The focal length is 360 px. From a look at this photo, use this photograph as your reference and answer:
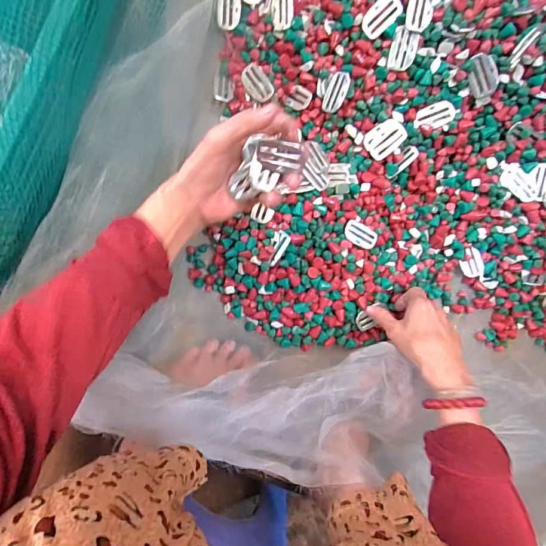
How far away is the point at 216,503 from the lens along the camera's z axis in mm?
659

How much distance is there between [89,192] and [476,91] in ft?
1.469

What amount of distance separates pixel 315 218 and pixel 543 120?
0.299 m

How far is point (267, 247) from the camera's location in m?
0.462

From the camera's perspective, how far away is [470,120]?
1.458 ft

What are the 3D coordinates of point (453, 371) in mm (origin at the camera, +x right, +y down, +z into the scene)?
(183, 100, 368)

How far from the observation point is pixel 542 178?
1.521 feet

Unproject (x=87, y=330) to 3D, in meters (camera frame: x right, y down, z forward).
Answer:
(-0.138, 0.042, 0.269)

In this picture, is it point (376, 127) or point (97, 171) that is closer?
point (97, 171)

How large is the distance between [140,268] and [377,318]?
0.296 m

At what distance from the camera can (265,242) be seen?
0.460m

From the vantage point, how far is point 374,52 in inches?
16.63

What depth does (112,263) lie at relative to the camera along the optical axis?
0.924ft

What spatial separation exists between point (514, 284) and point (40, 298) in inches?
22.01

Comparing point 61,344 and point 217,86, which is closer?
point 61,344

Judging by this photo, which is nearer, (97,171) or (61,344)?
(61,344)

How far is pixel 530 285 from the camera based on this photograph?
0.497 m

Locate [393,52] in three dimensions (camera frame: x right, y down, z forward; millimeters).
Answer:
(139, -254, 417)

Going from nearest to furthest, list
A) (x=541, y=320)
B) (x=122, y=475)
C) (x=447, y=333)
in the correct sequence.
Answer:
(x=122, y=475) → (x=447, y=333) → (x=541, y=320)

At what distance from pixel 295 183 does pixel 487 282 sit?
14.09 inches

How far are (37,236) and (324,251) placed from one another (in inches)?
12.44

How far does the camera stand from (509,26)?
401mm

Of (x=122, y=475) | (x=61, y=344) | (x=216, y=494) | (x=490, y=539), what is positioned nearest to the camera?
(x=122, y=475)
